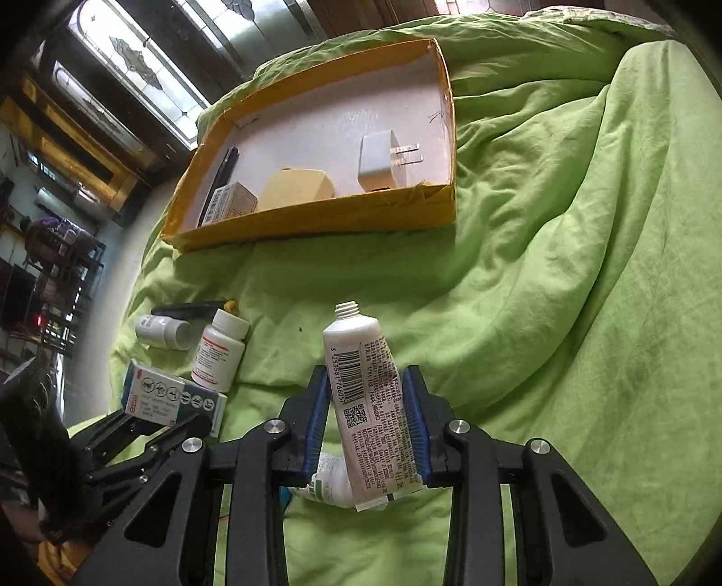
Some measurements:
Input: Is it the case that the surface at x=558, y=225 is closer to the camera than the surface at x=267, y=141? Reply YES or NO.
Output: YES
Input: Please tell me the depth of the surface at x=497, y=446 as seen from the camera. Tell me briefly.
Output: Maybe 0.070 m.
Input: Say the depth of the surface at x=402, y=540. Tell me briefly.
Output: The depth is 0.122 m.
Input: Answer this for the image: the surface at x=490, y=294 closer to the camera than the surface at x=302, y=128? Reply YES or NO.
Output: YES
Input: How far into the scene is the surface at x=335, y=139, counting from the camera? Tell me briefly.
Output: Looks like 0.232 m.
